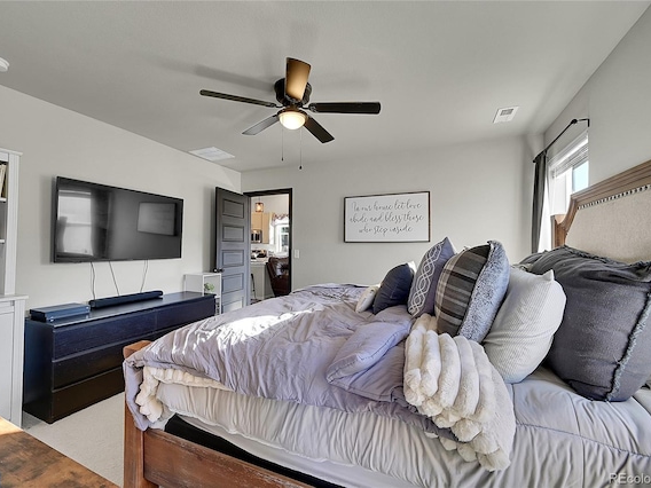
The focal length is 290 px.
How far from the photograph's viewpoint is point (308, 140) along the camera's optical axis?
3.50 metres

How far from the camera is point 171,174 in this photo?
3.76 meters

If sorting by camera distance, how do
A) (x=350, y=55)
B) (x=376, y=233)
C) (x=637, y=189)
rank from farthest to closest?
1. (x=376, y=233)
2. (x=350, y=55)
3. (x=637, y=189)

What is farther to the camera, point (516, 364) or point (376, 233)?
point (376, 233)

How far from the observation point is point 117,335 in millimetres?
2465

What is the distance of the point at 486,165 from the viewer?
3542 mm

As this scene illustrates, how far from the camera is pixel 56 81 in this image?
2.24 m

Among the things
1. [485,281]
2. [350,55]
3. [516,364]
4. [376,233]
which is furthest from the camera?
[376,233]

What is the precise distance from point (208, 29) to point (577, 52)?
230 cm

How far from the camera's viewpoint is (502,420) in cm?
79

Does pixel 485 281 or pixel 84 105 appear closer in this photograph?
pixel 485 281

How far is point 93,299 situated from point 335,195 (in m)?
3.13

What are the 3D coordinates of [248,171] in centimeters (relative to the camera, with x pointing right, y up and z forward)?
(-130, 122, 489)

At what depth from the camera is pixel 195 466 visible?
1.16 m

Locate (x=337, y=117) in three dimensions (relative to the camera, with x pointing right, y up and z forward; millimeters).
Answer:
(113, 1233, 2874)

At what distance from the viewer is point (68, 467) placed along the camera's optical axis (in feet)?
2.76

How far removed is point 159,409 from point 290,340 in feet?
2.15

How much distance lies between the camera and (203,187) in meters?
4.27

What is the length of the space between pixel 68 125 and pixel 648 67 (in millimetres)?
4256

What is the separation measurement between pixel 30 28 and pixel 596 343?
3.11m

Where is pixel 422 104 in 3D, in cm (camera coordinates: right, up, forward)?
(86, 124, 265)

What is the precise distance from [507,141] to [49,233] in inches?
188

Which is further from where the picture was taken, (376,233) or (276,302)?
(376,233)
